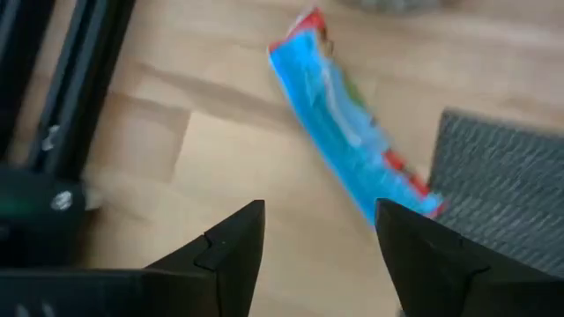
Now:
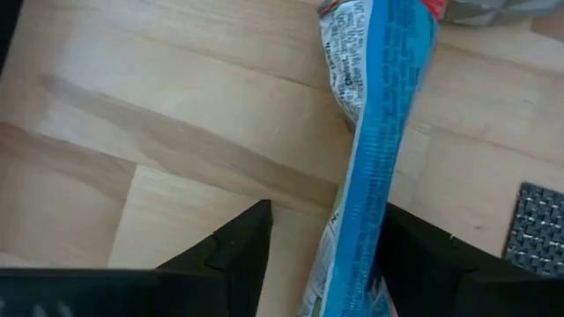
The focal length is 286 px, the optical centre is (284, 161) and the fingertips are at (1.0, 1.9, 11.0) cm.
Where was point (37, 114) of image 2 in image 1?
[136, 85]
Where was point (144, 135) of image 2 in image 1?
[197, 93]
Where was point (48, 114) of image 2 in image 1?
[141, 85]
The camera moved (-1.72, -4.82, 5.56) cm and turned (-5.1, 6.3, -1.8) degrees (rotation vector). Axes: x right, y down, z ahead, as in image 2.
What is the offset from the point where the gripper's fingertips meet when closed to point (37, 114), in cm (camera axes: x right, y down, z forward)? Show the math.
Match in image 1: (136, 85)
Lens distortion: small
Corrected for the turn = (136, 85) rotated by (5.1, -6.3, 1.8) degrees = (91, 45)
Parallax in y = 45 − 114 = -69 px
Pixels from centre = 45 − 161 = -116 px
Depth = (focal length × move down − pixels from centre × move ahead) / parallax = (286 × (-4.82) − (-116) × 5.56) / (-69) = (-1378.52 − (-644.96)) / (-69) = -733.56 / (-69) = 10.6 cm
Right of the camera ≈ -9.3 cm
Down from the camera ≈ -1.8 cm
Offset = (right, down, depth) − fingertips = (-9.3, -1.8, 10.6) − (1.0, 1.9, 11.0) = (-10.3, -3.7, -0.4) cm
Is that point where the fingertips would close? no
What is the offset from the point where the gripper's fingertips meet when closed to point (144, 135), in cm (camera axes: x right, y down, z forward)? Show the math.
Match in image 1: (197, 93)
Lens distortion: small
Corrected for the turn = (197, 93) rotated by (5.1, -6.3, 1.8) degrees = (161, 59)
Parallax in y = 59 − 135 = -76 px
Pixels from centre = 59 − 161 = -102 px
Depth = (focal length × move down − pixels from centre × move ahead) / parallax = (286 × (-4.82) − (-102) × 5.56) / (-76) = (-1378.52 − (-567.12)) / (-76) = -811.4 / (-76) = 10.7 cm
Right of the camera = (x − centre x) × depth / focal length = (144 − 284) × 10.7 / 286 = -5.2 cm
Down from the camera = (y − centre y) × depth / focal length = (135 − 161) × 10.7 / 286 = -1.0 cm
Offset = (right, down, depth) − fingertips = (-5.2, -1.0, 10.7) − (1.0, 1.9, 11.0) = (-6.2, -2.9, -0.3) cm
Is that point where the fingertips would close? no
